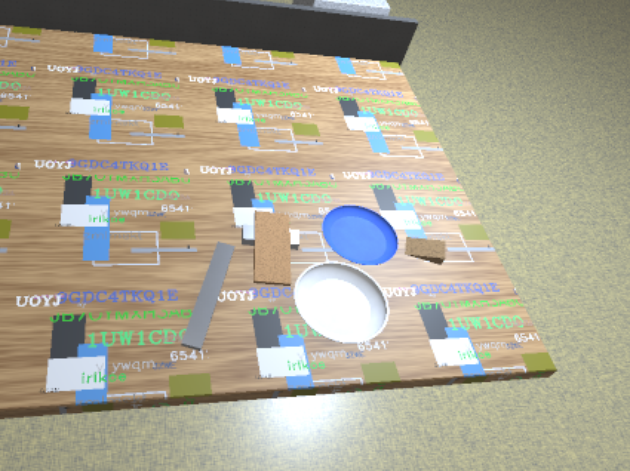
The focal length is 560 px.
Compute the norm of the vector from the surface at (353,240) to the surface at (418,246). 13.4 cm.
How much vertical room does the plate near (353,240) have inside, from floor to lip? 1.2 cm.
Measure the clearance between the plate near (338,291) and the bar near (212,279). 12.0 cm.
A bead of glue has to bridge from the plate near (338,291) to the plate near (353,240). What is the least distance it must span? 1.4 cm.
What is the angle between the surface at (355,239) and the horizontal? 0 deg.
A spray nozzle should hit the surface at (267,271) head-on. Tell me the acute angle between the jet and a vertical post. 12 deg.
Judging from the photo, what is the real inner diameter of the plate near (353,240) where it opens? 14.9 cm.
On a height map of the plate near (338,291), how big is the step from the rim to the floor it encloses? 1.8 cm.
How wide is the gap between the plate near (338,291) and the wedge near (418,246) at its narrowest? 12.2 cm.
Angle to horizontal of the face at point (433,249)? 16 deg.
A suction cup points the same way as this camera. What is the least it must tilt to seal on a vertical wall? 46 deg.
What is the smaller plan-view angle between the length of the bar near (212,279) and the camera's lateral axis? 82 deg.
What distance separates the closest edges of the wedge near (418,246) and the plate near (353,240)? 2.6 cm.
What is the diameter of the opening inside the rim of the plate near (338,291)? 16.0 cm.
